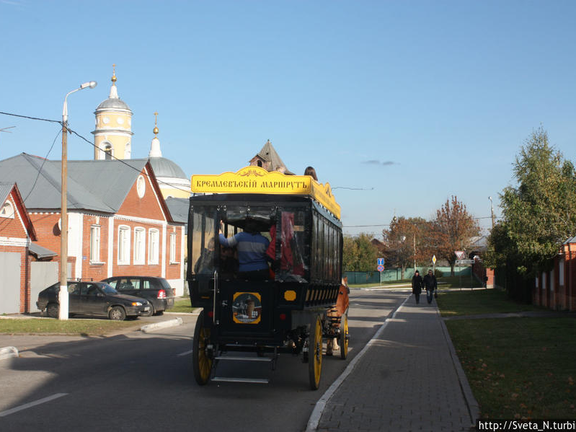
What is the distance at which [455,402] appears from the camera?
341 inches

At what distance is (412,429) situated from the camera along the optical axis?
7109 mm

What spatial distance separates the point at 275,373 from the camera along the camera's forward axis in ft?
37.3

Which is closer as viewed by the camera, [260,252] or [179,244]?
[260,252]

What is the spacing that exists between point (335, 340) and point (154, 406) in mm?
7031

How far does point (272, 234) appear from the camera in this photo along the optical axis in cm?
933

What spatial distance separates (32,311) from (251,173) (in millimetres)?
20459

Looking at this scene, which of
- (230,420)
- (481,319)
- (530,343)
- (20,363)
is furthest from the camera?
(481,319)

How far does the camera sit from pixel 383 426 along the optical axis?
716cm

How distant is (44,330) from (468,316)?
15.3m

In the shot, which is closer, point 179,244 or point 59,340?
point 59,340

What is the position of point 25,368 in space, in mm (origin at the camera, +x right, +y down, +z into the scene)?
(-4676, 2710, 11542)

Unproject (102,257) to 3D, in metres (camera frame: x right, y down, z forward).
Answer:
(-9.74, 2.16, 34.08)

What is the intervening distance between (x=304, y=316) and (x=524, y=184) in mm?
30721

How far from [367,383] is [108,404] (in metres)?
3.93

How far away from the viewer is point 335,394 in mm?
8938

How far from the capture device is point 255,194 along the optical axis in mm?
9573

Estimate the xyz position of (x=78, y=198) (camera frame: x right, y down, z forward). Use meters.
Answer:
(-10.62, -0.88, 32.82)

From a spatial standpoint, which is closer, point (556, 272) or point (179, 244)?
point (556, 272)

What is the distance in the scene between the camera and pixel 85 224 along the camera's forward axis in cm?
3239

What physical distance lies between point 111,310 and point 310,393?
15331 millimetres

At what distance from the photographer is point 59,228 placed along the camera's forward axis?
1257 inches

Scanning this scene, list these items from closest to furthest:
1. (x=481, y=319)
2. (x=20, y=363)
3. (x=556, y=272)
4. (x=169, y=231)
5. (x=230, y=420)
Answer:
(x=230, y=420) < (x=20, y=363) < (x=481, y=319) < (x=556, y=272) < (x=169, y=231)
